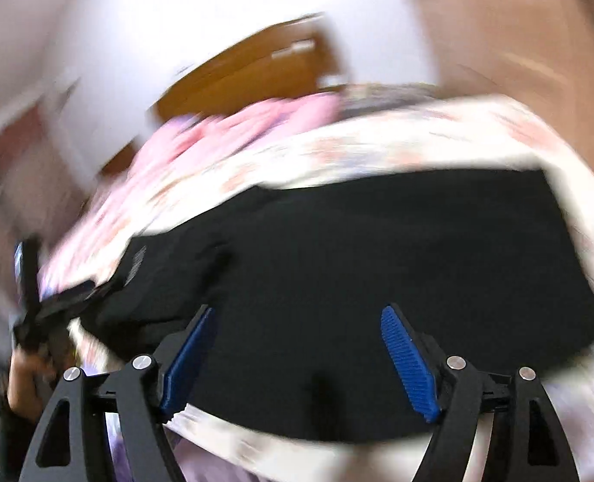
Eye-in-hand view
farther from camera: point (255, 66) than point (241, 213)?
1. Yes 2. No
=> 1. Yes
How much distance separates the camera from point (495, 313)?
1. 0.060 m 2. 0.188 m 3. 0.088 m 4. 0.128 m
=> 4. 0.128 m
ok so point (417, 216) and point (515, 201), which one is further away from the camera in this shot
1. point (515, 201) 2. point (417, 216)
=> 2. point (417, 216)
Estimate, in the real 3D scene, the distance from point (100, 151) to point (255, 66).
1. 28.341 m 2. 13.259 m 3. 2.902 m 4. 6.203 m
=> 3. 2.902 m
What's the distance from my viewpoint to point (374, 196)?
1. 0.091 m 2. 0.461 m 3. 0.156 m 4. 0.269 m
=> 4. 0.269 m
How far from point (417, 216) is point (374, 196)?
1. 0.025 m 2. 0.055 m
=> 2. 0.055 m
